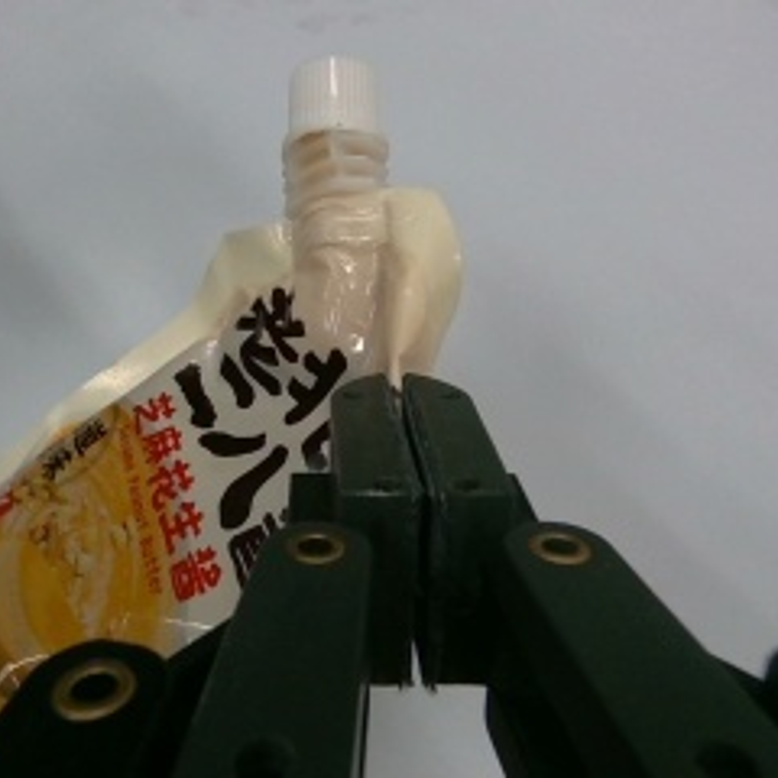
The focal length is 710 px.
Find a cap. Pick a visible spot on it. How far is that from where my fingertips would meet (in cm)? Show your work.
Where the fingertips would meet: pixel (388, 429), depth ≈ 11.2 cm
Cap: pixel (332, 82), depth ≈ 12.7 cm
Forward = object depth - fingertip depth = 12.7 - 11.2 = 1.5 cm
Right of the fingertips ≈ -0.9 cm
Down from the fingertips ≈ -6.2 cm
Distance = √(forward² + right² + down²) = √(1.5² + (-0.9)² + (-6.2)²) = 6.4 cm
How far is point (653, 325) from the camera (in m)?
0.212
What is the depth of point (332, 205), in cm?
12.2
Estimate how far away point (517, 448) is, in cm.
19.0
